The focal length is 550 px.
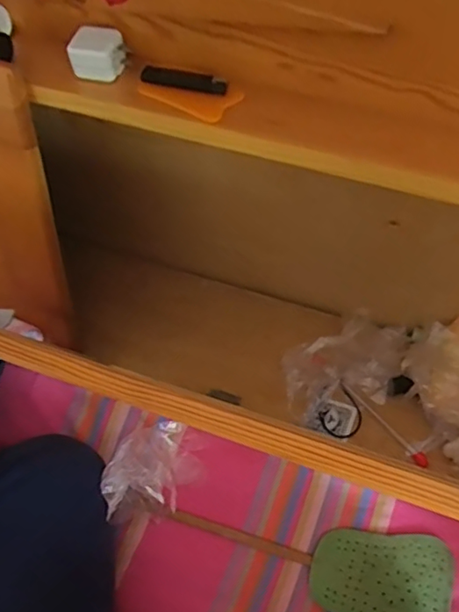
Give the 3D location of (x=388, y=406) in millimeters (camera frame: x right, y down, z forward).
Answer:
(203, 130, 675)

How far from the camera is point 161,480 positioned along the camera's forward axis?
60.8 centimetres

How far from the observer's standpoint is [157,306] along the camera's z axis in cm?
83.4

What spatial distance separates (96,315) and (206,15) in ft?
1.405

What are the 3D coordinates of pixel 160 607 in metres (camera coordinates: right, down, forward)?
(-0.079, 0.343, 0.582)

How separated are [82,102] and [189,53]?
0.112m

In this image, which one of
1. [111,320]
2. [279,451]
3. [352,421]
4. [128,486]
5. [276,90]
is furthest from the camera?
[111,320]

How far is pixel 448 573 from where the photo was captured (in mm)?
553

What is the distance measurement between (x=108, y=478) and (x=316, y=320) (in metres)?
0.368

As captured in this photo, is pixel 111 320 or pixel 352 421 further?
pixel 111 320

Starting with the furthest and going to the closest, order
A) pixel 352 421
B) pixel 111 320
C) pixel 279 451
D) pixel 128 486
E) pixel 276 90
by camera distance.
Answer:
pixel 111 320 → pixel 352 421 → pixel 128 486 → pixel 276 90 → pixel 279 451

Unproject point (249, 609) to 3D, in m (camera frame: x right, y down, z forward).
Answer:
(0.022, 0.342, 0.571)

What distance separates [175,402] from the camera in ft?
1.174

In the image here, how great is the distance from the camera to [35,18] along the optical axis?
59.6cm

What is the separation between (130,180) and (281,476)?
0.420 m

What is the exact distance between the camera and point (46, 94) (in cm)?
57.5

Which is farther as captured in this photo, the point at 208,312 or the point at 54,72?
the point at 208,312

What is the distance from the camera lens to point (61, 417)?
2.332 feet

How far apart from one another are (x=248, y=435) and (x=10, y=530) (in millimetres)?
356

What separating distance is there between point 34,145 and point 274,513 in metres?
0.479

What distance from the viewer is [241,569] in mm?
596

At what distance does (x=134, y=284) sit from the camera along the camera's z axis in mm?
834

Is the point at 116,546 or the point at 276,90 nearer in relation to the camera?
the point at 276,90
